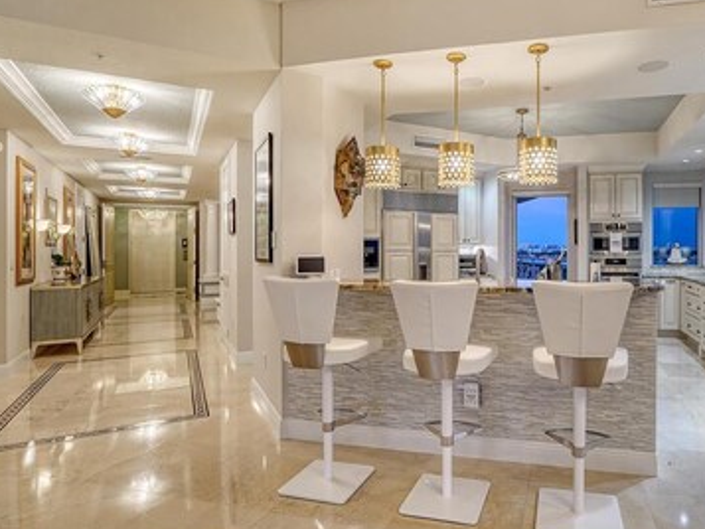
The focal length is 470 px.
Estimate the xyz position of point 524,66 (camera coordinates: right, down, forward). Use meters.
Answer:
(1.18, -1.36, 2.95)

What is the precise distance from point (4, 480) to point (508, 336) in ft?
9.83

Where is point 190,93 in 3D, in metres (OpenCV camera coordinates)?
(-1.36, -1.54, 4.59)

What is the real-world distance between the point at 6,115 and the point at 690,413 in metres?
6.47

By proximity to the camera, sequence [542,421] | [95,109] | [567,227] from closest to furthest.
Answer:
[542,421] < [95,109] < [567,227]

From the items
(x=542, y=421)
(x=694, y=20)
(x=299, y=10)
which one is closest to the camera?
(x=694, y=20)

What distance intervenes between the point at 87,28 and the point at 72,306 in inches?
173

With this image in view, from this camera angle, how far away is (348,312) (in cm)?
336

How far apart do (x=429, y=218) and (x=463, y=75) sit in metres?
3.07

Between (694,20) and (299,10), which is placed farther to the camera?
(299,10)

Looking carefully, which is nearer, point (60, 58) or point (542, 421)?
point (542, 421)

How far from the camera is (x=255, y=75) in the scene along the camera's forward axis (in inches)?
140

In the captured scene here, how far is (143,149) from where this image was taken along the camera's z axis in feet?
20.7

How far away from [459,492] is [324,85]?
286 cm

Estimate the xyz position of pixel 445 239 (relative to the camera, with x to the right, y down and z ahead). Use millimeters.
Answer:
(1327, -345, 6322)

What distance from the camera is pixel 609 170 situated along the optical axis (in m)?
6.13

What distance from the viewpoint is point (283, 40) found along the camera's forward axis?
3.37 meters

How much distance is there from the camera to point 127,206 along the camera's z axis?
45.7 ft

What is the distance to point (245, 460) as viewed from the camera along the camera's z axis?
3233 millimetres

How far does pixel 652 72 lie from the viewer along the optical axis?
111 inches

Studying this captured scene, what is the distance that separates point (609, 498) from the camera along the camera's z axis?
2264 millimetres

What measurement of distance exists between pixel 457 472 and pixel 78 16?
11.2 feet

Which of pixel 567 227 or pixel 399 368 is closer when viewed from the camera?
pixel 399 368
